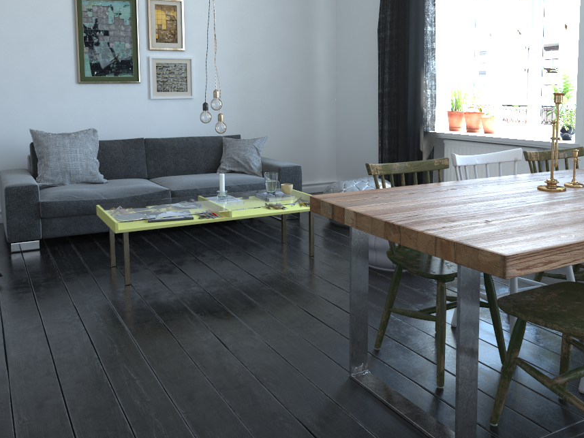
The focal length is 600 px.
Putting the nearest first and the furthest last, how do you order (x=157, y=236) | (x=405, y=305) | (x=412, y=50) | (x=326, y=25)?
(x=405, y=305) < (x=157, y=236) < (x=412, y=50) < (x=326, y=25)

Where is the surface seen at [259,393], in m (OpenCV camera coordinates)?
(-0.12, 0.65, 2.35)

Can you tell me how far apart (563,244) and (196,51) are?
484 centimetres

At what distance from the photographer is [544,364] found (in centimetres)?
255

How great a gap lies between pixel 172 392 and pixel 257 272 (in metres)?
1.53

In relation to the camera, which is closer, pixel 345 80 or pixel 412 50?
pixel 412 50

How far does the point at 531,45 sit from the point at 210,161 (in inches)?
118

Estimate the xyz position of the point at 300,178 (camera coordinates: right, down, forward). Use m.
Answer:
(0.08, -0.36, 5.31)

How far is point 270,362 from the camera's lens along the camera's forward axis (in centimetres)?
260

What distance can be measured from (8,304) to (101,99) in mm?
2695

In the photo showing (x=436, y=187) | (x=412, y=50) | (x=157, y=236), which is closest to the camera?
(x=436, y=187)

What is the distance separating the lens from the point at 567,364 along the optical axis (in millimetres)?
2210

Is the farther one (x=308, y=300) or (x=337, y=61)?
(x=337, y=61)

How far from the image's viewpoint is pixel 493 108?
17.2ft

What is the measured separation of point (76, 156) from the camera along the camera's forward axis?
4.86 m

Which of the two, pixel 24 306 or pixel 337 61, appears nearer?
pixel 24 306

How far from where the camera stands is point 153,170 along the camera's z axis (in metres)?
5.42

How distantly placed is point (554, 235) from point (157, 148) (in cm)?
426

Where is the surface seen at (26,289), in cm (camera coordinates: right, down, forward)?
(-153, 40, 356)

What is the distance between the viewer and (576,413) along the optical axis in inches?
85.8

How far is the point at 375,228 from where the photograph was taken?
202 centimetres

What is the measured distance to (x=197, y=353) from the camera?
8.84 ft

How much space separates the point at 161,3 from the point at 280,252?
286 centimetres
